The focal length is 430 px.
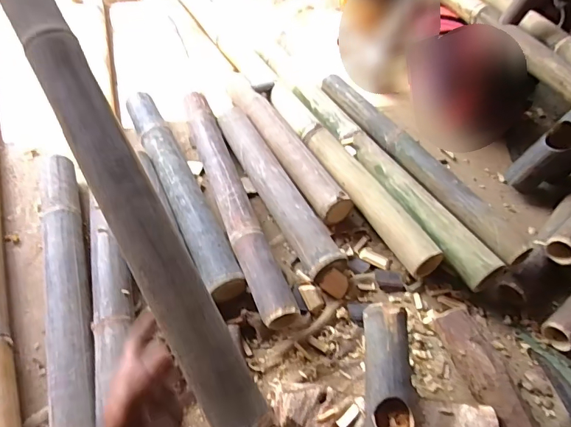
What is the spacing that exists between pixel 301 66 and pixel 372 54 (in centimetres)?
21.8

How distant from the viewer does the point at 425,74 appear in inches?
46.86

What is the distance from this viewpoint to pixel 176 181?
900 millimetres

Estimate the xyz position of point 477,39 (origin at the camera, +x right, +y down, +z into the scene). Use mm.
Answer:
(467, -424, 1077)

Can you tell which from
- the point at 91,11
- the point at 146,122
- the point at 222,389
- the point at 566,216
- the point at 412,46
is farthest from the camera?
the point at 91,11

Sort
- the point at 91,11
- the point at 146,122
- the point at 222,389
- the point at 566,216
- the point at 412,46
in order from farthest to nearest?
the point at 91,11
the point at 412,46
the point at 146,122
the point at 566,216
the point at 222,389

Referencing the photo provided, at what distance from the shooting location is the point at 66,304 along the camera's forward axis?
713 mm

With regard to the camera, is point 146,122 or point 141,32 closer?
point 146,122

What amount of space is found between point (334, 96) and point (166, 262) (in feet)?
2.652

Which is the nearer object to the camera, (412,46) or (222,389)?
(222,389)

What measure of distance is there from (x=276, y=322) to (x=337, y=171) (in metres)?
0.377

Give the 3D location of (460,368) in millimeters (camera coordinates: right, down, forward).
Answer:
(287, 254, 701)

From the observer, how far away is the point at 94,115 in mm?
454

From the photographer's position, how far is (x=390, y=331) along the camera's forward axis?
2.123 feet

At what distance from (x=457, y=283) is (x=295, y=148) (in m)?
0.442

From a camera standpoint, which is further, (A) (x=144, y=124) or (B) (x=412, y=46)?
(B) (x=412, y=46)

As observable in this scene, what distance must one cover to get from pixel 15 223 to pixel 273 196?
538 mm

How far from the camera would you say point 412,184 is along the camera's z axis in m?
0.904

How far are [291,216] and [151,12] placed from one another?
1000 mm

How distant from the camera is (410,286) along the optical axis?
0.837 metres

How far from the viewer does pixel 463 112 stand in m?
1.158

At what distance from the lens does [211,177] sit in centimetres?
94.0

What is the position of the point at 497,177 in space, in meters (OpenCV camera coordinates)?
(0.508, -0.085, 1.044)
